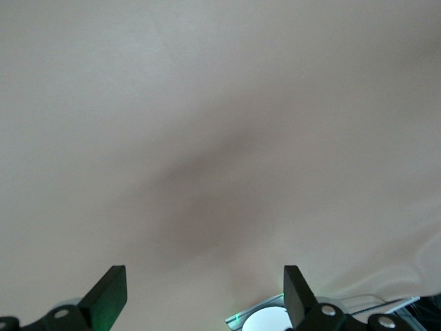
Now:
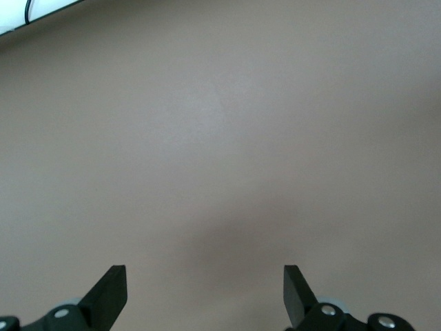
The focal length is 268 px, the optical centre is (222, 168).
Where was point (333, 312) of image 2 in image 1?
on the gripper
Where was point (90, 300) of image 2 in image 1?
on the gripper
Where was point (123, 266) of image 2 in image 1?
on the gripper
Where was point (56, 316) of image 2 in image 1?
on the gripper
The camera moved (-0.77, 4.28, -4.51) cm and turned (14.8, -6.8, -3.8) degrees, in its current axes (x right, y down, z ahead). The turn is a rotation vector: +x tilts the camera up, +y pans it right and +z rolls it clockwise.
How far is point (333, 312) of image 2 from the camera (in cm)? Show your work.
Same point in image 1: it moves with the camera, so can't triangulate
Depth by eye ≈ 10.1 cm
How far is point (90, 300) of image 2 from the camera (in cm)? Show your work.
Same point in image 1: it moves with the camera, so can't triangulate
Depth by eye ≈ 11.4 cm
